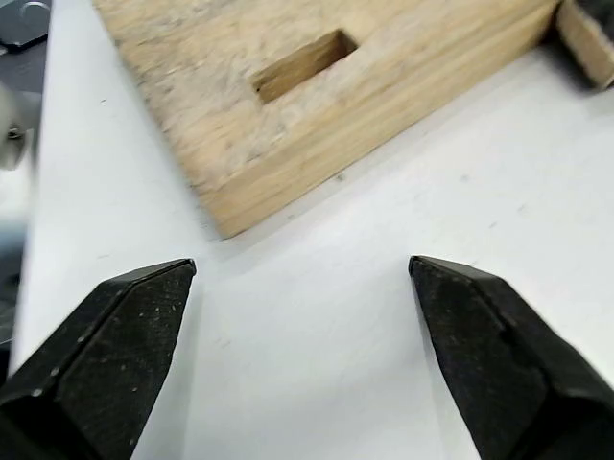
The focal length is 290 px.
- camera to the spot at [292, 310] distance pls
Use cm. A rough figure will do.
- I'd estimate 10 centimetres.
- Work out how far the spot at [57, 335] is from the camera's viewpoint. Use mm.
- It's roughly 56 millimetres from the lens.
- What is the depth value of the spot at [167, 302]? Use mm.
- 81 millimetres or so.
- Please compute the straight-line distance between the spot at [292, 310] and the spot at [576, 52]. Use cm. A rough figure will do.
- Around 15 centimetres.
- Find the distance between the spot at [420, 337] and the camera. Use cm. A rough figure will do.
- Depth: 9 centimetres.
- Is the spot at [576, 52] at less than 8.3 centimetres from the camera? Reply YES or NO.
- NO
